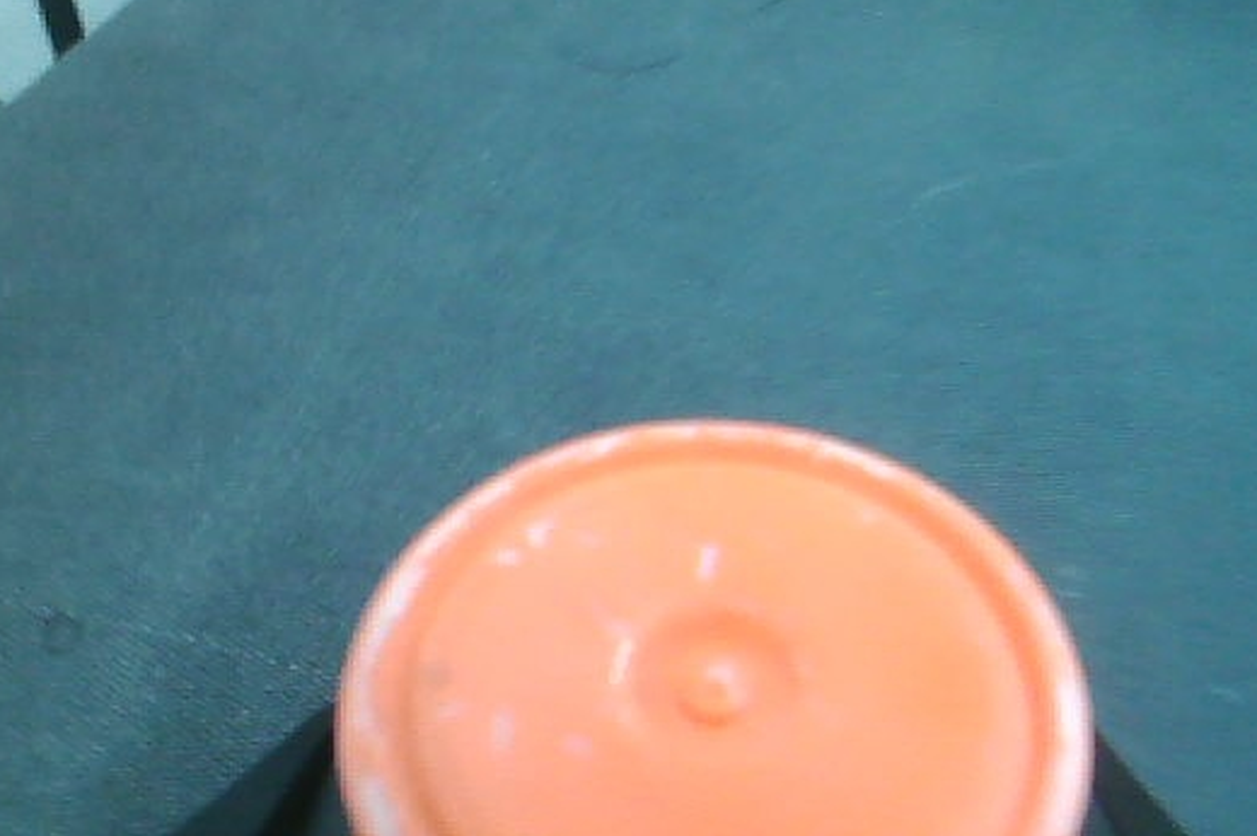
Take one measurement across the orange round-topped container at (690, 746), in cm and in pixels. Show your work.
True size ≈ 4.7 cm
Edges: (339, 746), (1088, 746)
Apparent size = 1088 − 339 = 749 px
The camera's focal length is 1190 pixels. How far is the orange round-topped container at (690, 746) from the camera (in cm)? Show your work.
Distance from the camera = focal length × true size ÷ apparent size = 1190 × 4.7 ÷ 749 = 7.5 cm
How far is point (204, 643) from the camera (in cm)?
26.9
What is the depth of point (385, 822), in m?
0.071
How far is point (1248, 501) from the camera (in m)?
0.312
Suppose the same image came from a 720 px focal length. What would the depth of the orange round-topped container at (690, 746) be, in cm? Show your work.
Distance from the camera = focal length × true size ÷ apparent size = 720 × 4.7 ÷ 749 = 4.5 cm
